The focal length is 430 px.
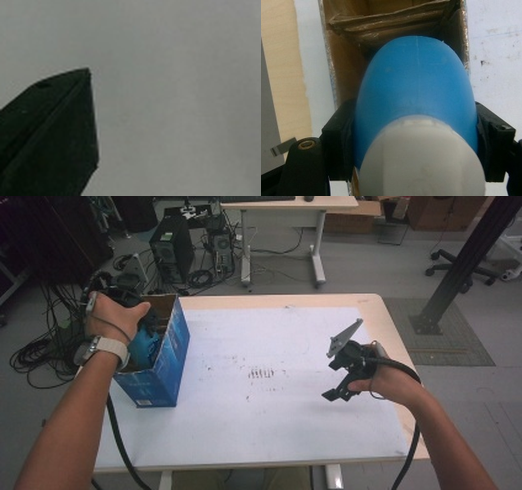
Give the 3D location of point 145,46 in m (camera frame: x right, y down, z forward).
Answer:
(0.008, -0.027, 0.229)

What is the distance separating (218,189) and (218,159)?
0.047 ft

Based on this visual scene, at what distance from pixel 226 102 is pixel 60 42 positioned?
0.309 feet

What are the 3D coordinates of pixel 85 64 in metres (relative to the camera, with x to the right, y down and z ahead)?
(-0.022, -0.018, 0.237)

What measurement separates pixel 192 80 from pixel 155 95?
0.82 inches

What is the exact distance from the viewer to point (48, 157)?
3.20 inches

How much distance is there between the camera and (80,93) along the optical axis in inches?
3.66

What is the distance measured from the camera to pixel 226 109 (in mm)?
214

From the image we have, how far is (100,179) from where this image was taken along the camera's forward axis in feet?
0.75

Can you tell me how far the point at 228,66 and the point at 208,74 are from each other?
1.1 cm

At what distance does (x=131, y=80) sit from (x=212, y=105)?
0.146 ft

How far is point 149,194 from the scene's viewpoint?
22.2cm

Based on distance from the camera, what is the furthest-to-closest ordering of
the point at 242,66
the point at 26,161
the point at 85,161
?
the point at 242,66 → the point at 85,161 → the point at 26,161

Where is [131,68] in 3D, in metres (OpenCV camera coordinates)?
(0.001, -0.016, 0.230)

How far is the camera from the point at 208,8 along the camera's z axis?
0.723 feet

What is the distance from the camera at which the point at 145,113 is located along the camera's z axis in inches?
8.88

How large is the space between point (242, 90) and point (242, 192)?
0.05 meters

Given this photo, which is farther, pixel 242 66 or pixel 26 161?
pixel 242 66

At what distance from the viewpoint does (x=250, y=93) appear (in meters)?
0.21

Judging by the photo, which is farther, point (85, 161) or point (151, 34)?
point (151, 34)

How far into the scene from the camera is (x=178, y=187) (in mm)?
218

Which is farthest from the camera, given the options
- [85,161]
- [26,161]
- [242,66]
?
[242,66]
